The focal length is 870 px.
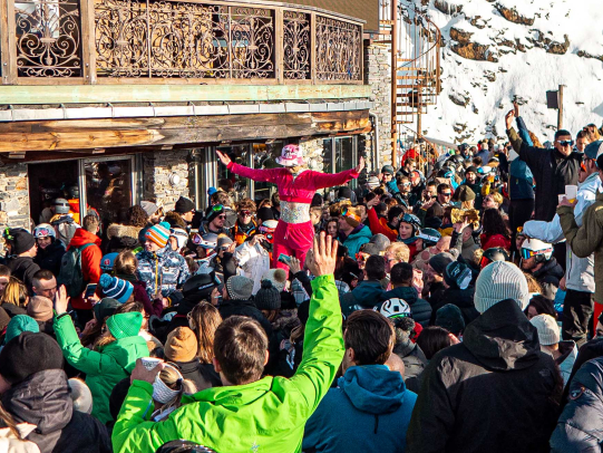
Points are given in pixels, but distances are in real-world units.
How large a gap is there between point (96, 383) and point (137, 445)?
183 centimetres

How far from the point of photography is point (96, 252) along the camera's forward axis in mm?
8413

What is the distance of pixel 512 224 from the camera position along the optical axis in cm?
1144

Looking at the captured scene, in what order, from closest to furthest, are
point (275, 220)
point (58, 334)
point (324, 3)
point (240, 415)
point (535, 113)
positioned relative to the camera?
point (240, 415)
point (58, 334)
point (275, 220)
point (324, 3)
point (535, 113)

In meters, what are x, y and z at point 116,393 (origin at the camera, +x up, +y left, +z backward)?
(-0.88, 0.96, -4.82)

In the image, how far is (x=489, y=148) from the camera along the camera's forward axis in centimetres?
2222

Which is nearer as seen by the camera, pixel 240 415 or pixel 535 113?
pixel 240 415

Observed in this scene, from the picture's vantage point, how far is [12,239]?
8.88 metres

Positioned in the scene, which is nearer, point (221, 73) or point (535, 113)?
point (221, 73)

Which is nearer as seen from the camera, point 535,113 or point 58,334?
point 58,334

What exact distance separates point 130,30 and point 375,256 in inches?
173

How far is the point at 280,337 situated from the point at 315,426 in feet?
8.82

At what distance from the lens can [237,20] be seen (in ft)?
36.0

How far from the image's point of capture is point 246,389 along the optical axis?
3381 mm

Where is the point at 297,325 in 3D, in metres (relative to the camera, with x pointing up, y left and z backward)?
(-0.71, 0.01, -6.46)

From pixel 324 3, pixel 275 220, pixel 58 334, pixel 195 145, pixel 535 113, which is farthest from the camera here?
pixel 535 113

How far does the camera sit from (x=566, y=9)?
4427 centimetres

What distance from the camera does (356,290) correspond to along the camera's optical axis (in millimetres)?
7106

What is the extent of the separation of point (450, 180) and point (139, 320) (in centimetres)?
1290

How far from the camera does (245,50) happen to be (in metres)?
11.1

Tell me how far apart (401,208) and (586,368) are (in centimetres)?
864

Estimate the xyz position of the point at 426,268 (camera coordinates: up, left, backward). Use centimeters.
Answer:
(-39, -122, -830)

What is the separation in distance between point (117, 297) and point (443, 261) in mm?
3200
